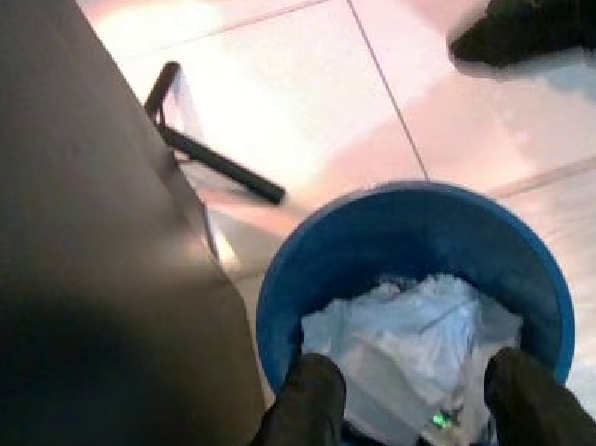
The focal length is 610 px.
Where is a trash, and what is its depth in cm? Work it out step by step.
Location: (412, 344)
Opposite edges: (377, 440), (427, 278)
Apparent size = √((427 - 377)² + (440 - 278)²) = 170 px
Physical size ≈ 19.5 cm
Distance from the camera = focal length · physical size / apparent size = 610 · 19.5 / 170 = 70.0 cm
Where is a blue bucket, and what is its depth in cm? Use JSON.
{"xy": [415, 229], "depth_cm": 65.8}
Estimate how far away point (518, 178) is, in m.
0.91
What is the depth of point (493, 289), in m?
0.69
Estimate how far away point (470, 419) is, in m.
0.65
